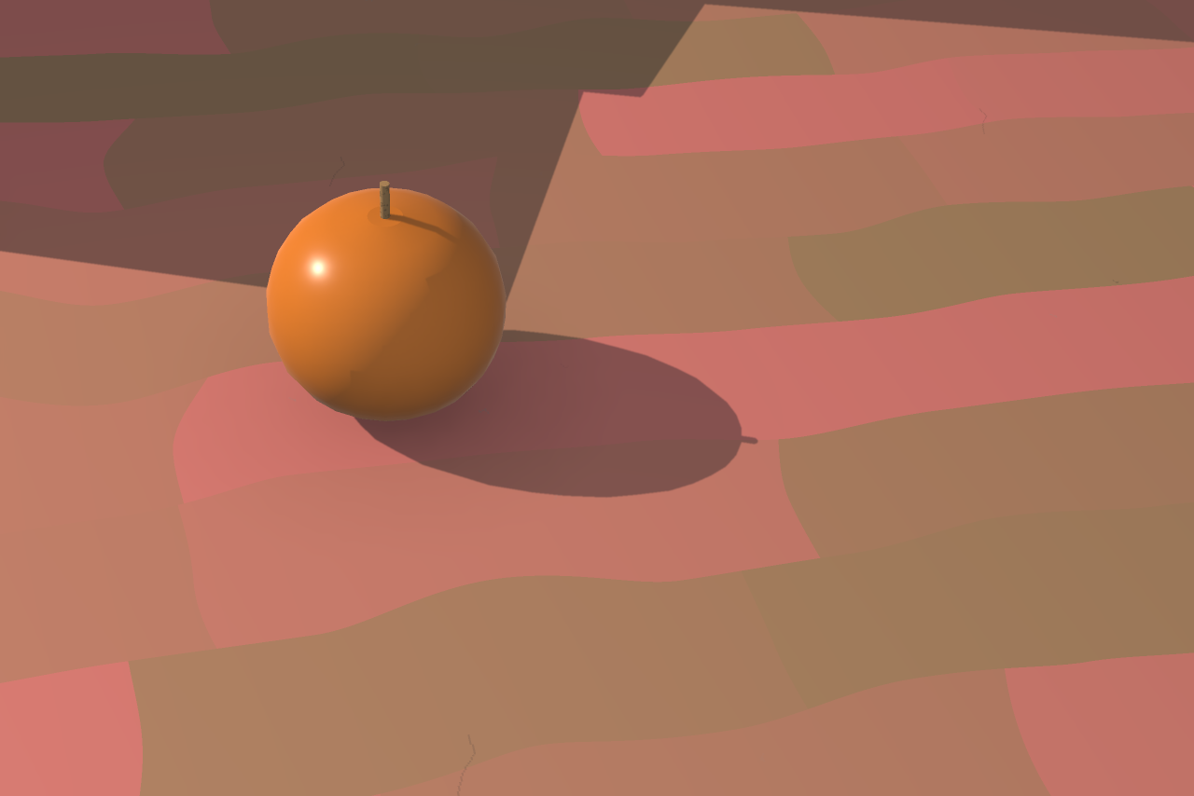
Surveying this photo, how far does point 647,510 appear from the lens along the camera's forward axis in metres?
0.41

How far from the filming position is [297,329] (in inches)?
15.34

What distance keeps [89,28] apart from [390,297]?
0.821ft

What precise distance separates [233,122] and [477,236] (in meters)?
0.16

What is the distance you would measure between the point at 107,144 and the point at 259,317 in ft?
0.34

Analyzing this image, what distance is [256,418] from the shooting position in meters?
0.42

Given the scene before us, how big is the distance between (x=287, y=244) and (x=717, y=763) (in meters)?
0.17

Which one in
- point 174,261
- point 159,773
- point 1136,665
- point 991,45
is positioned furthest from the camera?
point 991,45

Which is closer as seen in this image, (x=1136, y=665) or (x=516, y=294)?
(x=1136, y=665)

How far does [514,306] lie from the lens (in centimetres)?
46.3

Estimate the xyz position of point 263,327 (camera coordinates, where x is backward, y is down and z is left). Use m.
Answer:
(-0.448, -0.021, 0.097)

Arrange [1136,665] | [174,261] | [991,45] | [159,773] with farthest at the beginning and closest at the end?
[991,45], [174,261], [1136,665], [159,773]

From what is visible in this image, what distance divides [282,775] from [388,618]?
0.161ft

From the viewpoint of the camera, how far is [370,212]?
1.294 ft

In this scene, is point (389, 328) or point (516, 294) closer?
point (389, 328)

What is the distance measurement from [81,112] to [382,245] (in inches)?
7.53

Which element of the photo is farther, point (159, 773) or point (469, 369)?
point (469, 369)

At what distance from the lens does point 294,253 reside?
0.39m

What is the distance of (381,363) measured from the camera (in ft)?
1.27

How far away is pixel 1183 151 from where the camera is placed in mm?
556

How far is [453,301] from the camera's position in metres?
0.39

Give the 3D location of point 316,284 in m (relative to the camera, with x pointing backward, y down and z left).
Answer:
(-0.385, -0.028, 0.070)

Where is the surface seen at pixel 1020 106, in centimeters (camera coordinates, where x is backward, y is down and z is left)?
(-57.0, -10.8, -15.8)
